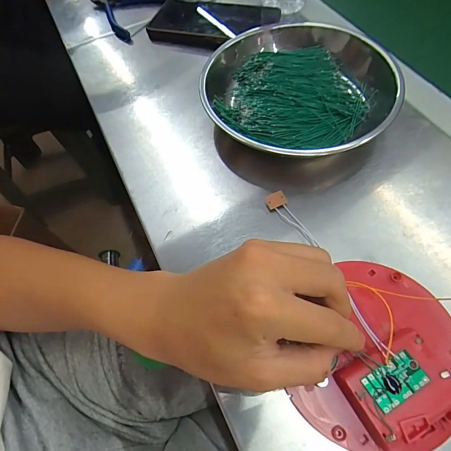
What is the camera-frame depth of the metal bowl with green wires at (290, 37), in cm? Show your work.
Edges: (199, 90), (405, 90)
Actual size across the line of sight: about 21.7 cm
Size in the image = 405 - 199 = 206 px
Focal length: about 310 px
Depth = focal length * actual size / size in the image = 310 * 21.7 / 206 = 32.7 cm
